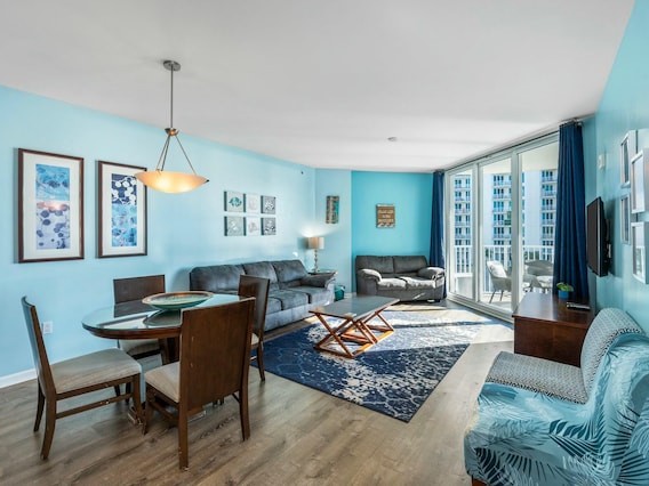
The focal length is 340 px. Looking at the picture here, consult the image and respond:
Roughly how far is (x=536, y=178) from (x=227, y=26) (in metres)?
4.49

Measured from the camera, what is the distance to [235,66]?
2.59 meters

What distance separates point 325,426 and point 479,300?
14.4ft

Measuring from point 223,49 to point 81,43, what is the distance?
94 centimetres

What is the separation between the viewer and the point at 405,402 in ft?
8.50

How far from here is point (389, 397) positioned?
2.66m

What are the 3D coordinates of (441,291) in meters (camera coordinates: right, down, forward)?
(2.19, 0.91, 6.30)

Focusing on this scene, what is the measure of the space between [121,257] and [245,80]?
2.37 meters

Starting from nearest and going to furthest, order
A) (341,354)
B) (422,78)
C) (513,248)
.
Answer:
(422,78)
(341,354)
(513,248)

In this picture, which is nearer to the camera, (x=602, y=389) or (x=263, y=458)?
(x=602, y=389)

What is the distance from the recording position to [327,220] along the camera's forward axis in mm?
6716

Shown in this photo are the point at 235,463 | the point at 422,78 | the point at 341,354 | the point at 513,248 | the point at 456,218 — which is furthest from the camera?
the point at 456,218

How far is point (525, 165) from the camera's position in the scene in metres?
4.92

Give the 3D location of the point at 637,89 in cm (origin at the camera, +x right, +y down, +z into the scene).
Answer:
(176, -86, 191)

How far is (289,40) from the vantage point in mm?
2247

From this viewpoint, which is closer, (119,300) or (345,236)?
(119,300)

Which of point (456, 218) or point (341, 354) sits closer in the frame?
point (341, 354)

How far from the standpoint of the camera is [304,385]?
2.90m

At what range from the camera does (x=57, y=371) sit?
2.03 m

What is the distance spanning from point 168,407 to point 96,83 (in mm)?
2737

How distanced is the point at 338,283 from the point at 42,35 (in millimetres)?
5421

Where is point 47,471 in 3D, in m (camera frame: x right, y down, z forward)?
(-1.52, 1.26, 1.82)

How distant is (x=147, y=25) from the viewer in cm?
207
